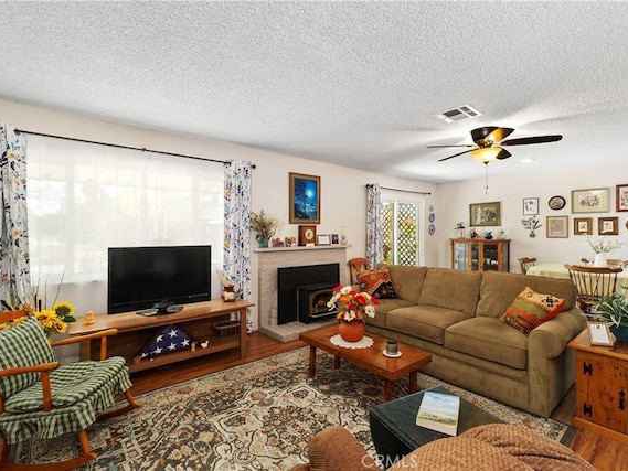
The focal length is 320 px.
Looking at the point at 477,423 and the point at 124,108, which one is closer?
the point at 477,423

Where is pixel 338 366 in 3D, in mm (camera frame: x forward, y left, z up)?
(3111, -238, -1285)

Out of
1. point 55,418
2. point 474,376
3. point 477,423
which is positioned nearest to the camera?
point 477,423

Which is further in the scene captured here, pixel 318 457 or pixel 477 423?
pixel 477 423

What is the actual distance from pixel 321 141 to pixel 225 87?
168 cm

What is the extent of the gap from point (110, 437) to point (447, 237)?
693 centimetres

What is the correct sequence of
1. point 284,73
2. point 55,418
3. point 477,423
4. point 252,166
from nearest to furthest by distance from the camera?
1. point 477,423
2. point 55,418
3. point 284,73
4. point 252,166

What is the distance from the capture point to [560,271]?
180 inches

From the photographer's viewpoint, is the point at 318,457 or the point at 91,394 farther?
the point at 91,394

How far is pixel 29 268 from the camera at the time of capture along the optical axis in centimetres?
278

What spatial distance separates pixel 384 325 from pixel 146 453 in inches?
94.1

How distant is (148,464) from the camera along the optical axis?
72.8 inches

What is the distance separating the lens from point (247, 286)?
4.13 m

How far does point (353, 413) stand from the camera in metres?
2.37

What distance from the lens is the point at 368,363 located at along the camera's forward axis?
2408 mm

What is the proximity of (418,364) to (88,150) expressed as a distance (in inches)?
141

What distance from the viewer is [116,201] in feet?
10.7

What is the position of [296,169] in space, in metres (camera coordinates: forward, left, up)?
(4.81, 0.27, 1.00)

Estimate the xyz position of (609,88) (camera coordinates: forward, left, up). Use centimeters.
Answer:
(251, -232, 115)

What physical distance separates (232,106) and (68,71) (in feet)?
3.85

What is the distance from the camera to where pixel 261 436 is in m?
2.11

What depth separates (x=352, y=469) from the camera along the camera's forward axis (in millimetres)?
866

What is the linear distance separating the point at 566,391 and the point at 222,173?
4.06 meters
